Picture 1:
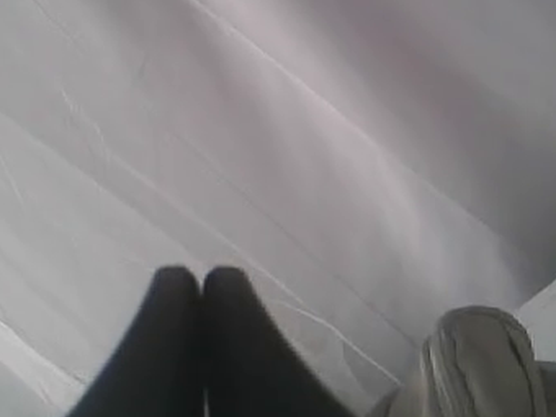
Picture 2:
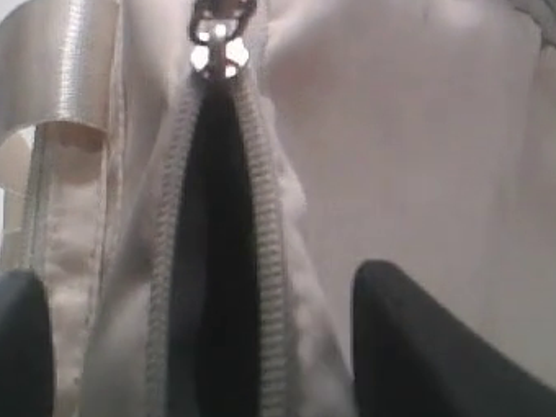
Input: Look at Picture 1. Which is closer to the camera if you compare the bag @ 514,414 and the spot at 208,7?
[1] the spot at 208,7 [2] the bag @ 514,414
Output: [2] the bag @ 514,414
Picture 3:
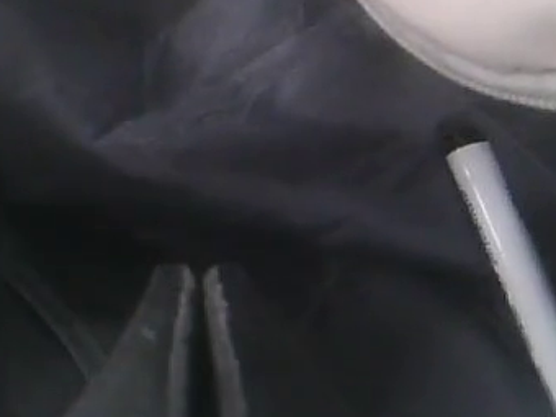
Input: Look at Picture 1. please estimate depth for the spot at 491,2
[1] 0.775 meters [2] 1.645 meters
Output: [1] 0.775 meters
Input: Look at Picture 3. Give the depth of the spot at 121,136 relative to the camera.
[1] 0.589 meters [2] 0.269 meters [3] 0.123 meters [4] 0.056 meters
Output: [2] 0.269 meters
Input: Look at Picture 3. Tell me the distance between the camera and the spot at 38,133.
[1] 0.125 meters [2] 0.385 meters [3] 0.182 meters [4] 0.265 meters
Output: [4] 0.265 meters
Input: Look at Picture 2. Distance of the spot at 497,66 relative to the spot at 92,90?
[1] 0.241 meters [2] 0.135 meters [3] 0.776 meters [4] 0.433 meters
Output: [2] 0.135 meters
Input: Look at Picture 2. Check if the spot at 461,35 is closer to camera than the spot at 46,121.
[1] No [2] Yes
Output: [1] No
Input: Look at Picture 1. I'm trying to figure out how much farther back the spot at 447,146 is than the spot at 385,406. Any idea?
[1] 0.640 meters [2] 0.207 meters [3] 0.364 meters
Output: [3] 0.364 meters
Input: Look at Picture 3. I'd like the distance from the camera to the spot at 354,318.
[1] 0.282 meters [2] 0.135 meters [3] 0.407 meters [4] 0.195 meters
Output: [1] 0.282 meters
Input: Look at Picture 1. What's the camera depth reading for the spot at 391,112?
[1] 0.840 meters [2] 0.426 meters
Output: [1] 0.840 meters
